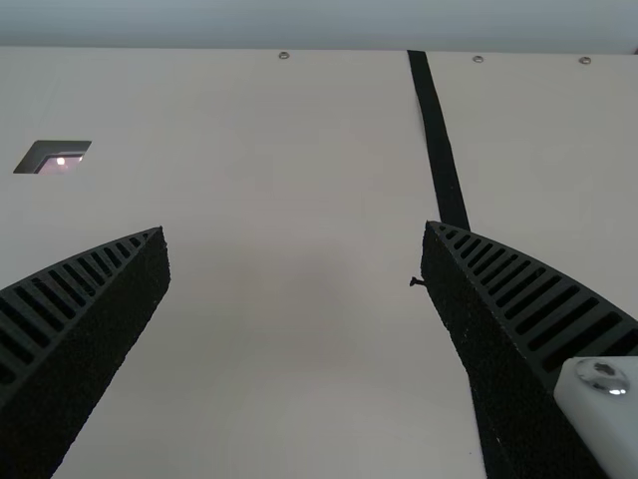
- Which lies at the greater depth: the spot at pixel (354, 408) or the black strip at (439, 140)?
- the black strip at (439, 140)
- Which lies at the greater depth: the spot at pixel (309, 105) or the spot at pixel (320, 270)?
- the spot at pixel (309, 105)
- Which lies at the greater depth: the spot at pixel (238, 251) or the spot at pixel (56, 320)?
- the spot at pixel (238, 251)
- Which lies at the greater depth: the spot at pixel (402, 286) or the spot at pixel (401, 103)?
- the spot at pixel (401, 103)
- how far the spot at pixel (402, 286) from the black strip at (439, 140)
- about 0.187 metres
- What's the 3D distance the spot at pixel (401, 103) to the spot at pixel (354, 408)?
- about 0.341 metres
